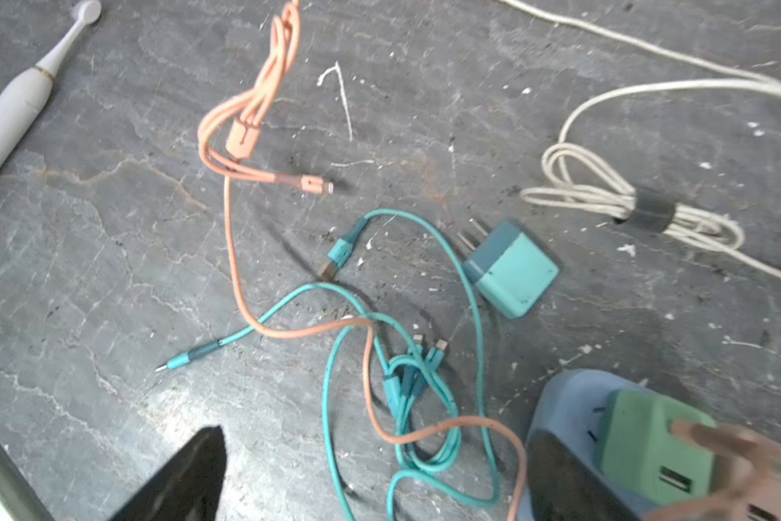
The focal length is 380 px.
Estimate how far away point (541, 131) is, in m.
0.293
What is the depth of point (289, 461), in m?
0.231
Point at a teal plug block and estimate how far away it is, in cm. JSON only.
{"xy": [510, 270], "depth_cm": 23.5}
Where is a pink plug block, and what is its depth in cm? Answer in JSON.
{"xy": [744, 501], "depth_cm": 15.5}
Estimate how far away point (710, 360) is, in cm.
24.4
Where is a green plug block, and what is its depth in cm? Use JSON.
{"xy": [642, 448], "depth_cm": 16.4}
